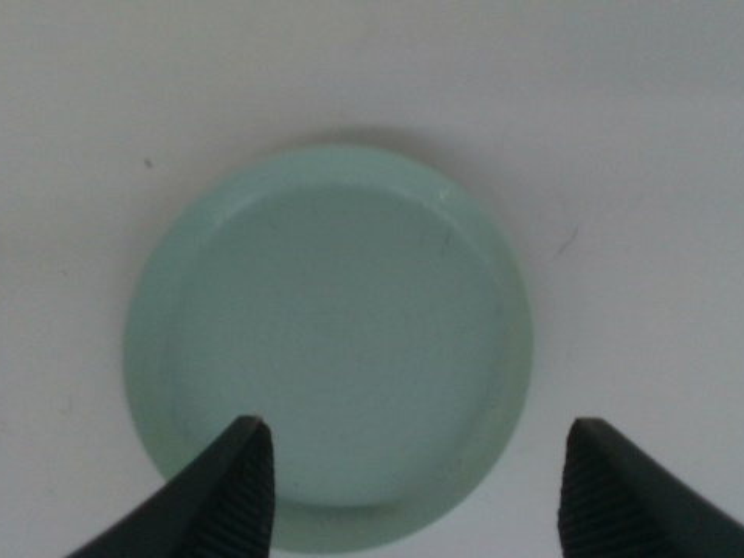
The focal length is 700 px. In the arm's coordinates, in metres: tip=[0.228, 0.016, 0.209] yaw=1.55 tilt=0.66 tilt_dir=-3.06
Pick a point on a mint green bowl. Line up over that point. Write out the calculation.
Mint green bowl: at (329, 316)
Where the gripper would land: (431, 490)
Offset right in the picture: about -0.046 m
Offset up in the picture: about 0.077 m
Picture right, in the arm's axes = (cos(yaw), sin(yaw)) = (cos(1.55), sin(1.55)) = (0.021, 1.000)
Picture up, in the arm's axes = (-sin(yaw), cos(yaw)) = (-1.000, 0.021)
Move = offset right * picture right + offset up * picture up = -0.046 * (0.021, 1.000) + 0.077 * (-1.000, 0.021) = (-0.078, -0.044) m
New position = tip + move = (0.228, 0.016) + (-0.078, -0.044) = (0.150, -0.028) m
Distance to move = sqrt((-0.078)^2 + (-0.044)^2) = 0.090 m
Lined up to begin with (within 0.02 m)? 0.090 >= 0.02, so no
